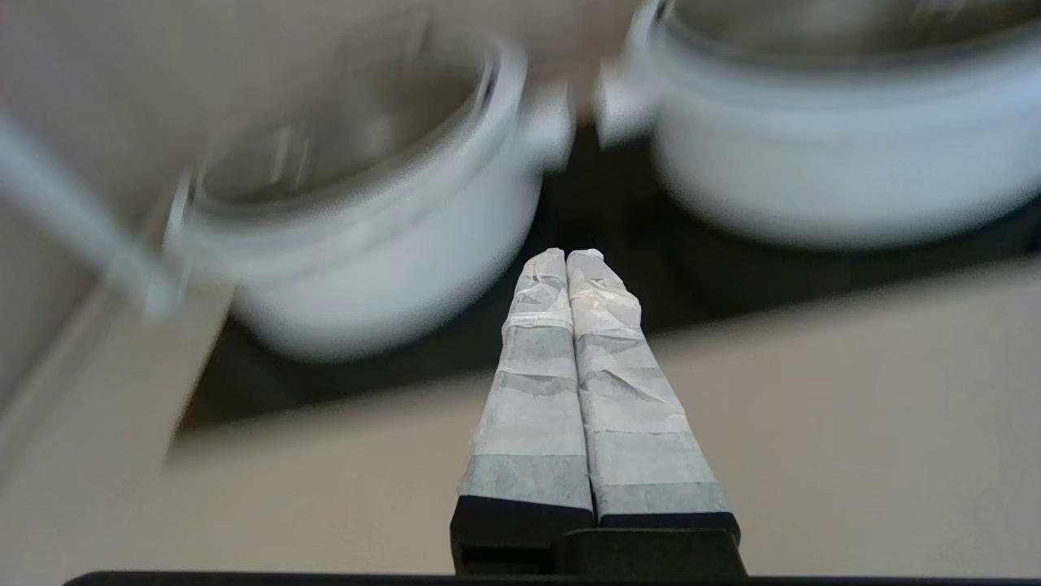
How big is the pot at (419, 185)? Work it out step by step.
True size ~ 30.0 cm
Endpoints: (237, 286), (568, 104)
Apparent size = sqrt((568 - 237)**2 + (286 - 104)**2) = 378 px
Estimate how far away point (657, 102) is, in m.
0.394
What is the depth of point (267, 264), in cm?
37.7
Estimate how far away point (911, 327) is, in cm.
33.5
